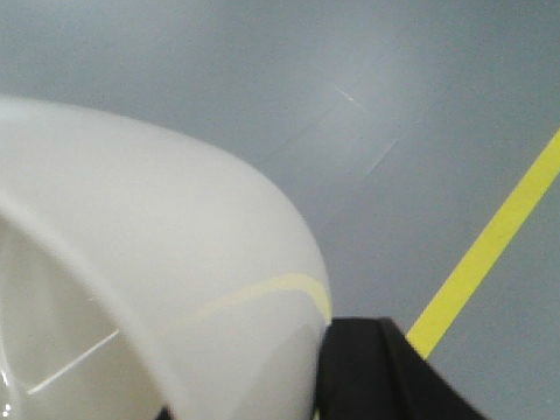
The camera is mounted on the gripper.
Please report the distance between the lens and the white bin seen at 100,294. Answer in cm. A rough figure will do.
8
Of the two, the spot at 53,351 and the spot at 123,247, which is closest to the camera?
spot at 123,247
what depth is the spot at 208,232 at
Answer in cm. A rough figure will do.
10
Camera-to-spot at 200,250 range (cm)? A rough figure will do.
10
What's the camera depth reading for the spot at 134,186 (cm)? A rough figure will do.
9
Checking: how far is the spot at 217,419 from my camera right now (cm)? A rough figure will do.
8
